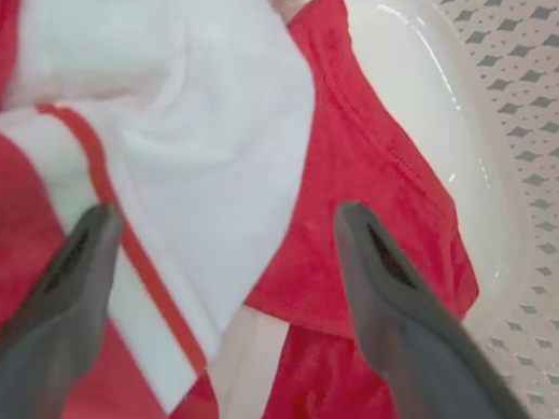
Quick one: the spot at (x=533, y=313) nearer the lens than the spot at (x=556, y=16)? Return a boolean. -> False
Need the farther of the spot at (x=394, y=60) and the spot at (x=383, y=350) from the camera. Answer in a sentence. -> Of the two, the spot at (x=394, y=60) and the spot at (x=383, y=350), the farther is the spot at (x=394, y=60).
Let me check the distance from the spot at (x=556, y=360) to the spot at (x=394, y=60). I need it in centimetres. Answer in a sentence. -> The estimated distance from the spot at (x=394, y=60) to the spot at (x=556, y=360) is 14.0 cm.
